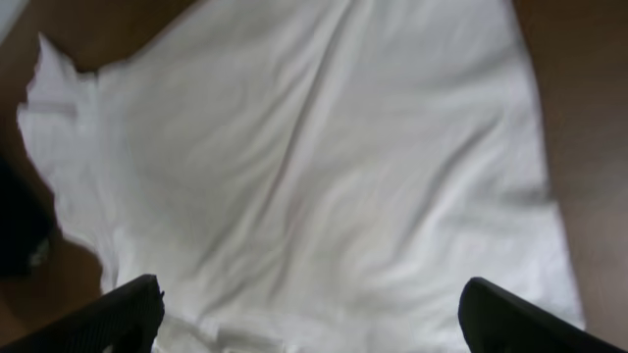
Does the white cloth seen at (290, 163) lie closer than 0.1 meters to the tips of the claw? True or false? Answer: False.
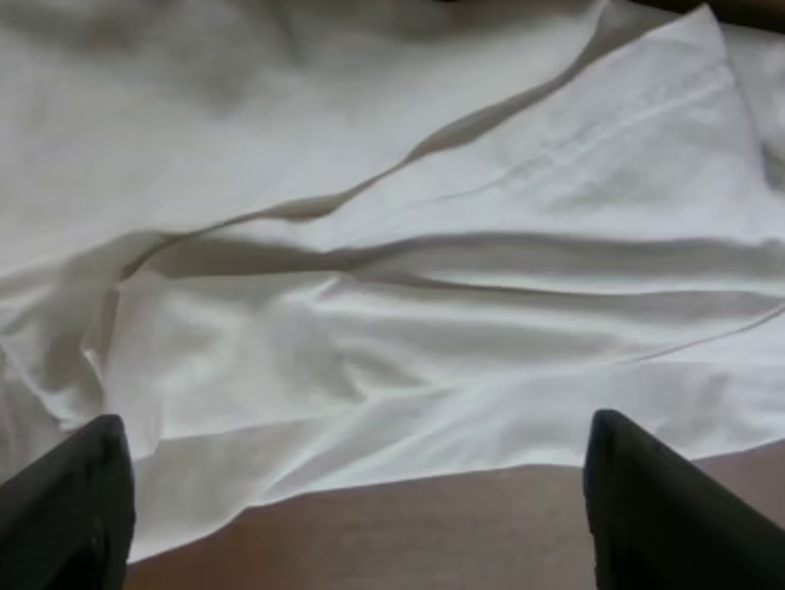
Does the white cloth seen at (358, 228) lie closer than 0.19 meters to the tips of the claw? True or false? Answer: True.
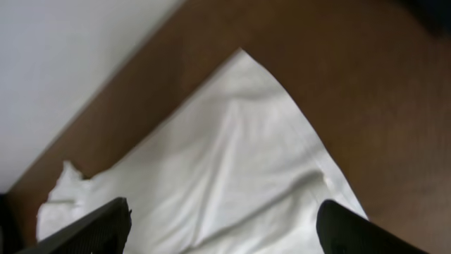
Does the white cloth seen at (235, 147) lie closer than 0.11 meters to the tips of the claw? True or false? Answer: False.
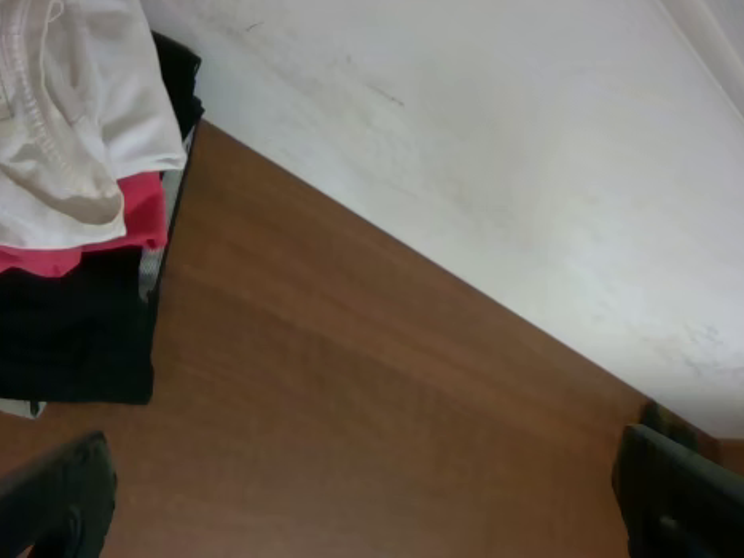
Does the white cloth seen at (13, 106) lie closer than 0.2 meters to the tips of the claw? True or false? Answer: False.
